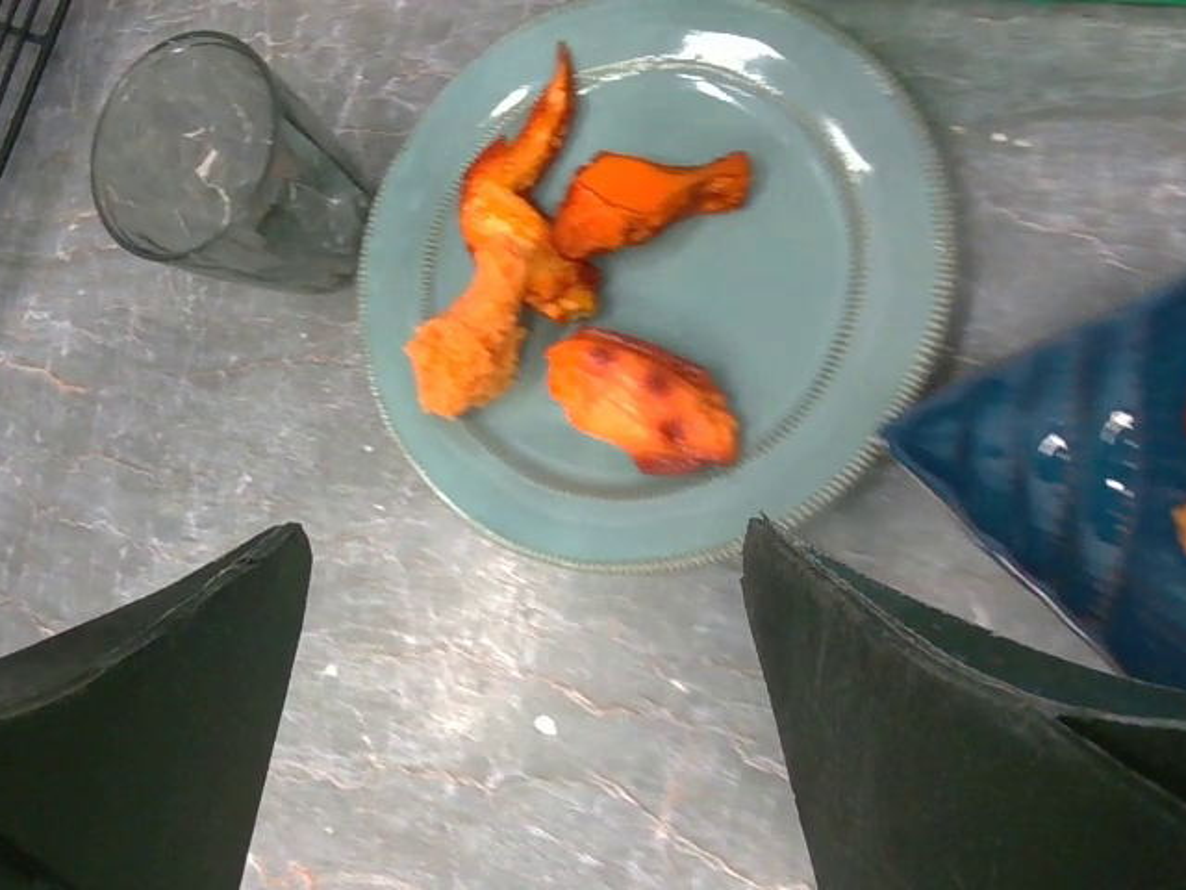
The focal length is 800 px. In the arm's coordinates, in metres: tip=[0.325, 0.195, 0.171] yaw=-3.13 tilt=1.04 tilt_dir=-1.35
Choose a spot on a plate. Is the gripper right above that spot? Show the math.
Plate: at (792, 288)
Going straight down, the gripper lands at: (662, 539)
Error right in the image: about 0.047 m
Error up in the image: about 0.088 m
Image right, in the arm's axes = (cos(yaw), sin(yaw)) = (cos(-3.13), sin(-3.13)) = (-1.000, -0.012)
Image up, in the arm's axes = (-sin(yaw), cos(yaw)) = (0.012, -1.000)
Move = error right * image right + error up * image up = 0.047 * (-1.000, -0.012) + 0.088 * (0.012, -1.000) = (-0.046, -0.089) m
Goal = tip + move = (0.325, 0.195) + (-0.046, -0.089) = (0.279, 0.106) m
Distance to move = sqrt((-0.046)^2 + (-0.089)^2) = 0.100 m
Lined up (within 0.02 m)? 0.100 >= 0.02, so no
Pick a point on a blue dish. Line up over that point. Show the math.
Blue dish: at (1049, 445)
Going straight down, the gripper lands at: (662, 539)
Error right in the image: about 0.121 m
Error up in the image: about 0.028 m
Image right, in the arm's axes = (cos(yaw), sin(yaw)) = (cos(-3.13), sin(-3.13)) = (-1.000, -0.012)
Image up, in the arm's axes = (-sin(yaw), cos(yaw)) = (0.012, -1.000)
Move = error right * image right + error up * image up = 0.121 * (-1.000, -0.012) + 0.028 * (0.012, -1.000) = (-0.121, -0.029) m
Goal = tip + move = (0.325, 0.195) + (-0.121, -0.029) = (0.204, 0.166) m
Distance to move = sqrt((-0.121)^2 + (-0.029)^2) = 0.124 m
Lined up to begin with (within 0.02 m)? 0.124 >= 0.02, so no
